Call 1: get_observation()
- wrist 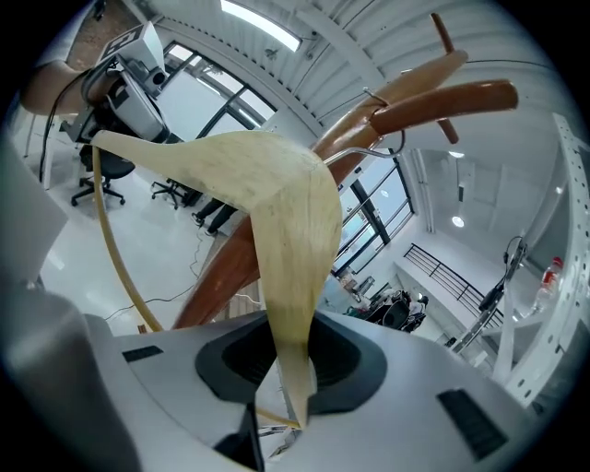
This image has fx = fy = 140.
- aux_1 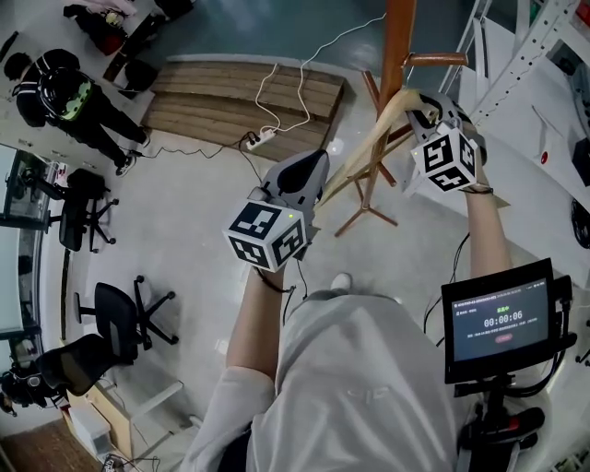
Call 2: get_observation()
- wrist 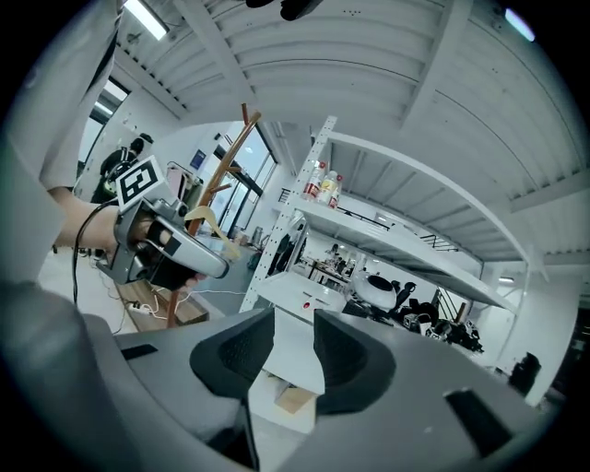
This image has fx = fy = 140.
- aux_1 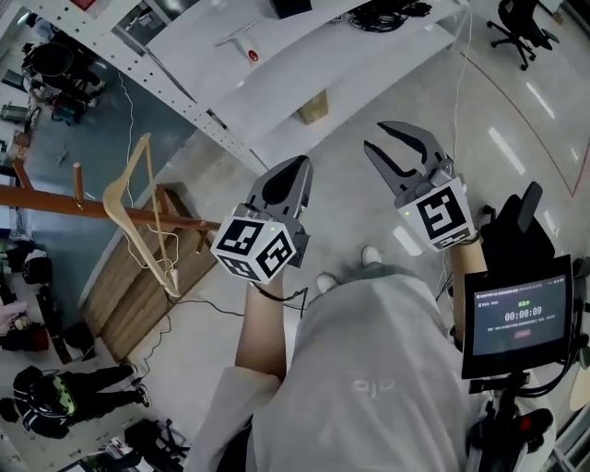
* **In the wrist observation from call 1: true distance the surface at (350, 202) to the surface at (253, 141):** 429 cm
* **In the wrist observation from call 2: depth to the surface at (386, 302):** 68 cm
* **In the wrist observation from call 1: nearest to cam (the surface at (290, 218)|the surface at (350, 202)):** the surface at (290, 218)
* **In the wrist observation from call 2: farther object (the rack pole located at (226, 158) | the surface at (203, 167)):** the surface at (203, 167)
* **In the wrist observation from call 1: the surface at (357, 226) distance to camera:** 440 cm
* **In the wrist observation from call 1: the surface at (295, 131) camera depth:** 252 cm
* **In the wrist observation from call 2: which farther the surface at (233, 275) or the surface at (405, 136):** the surface at (233, 275)
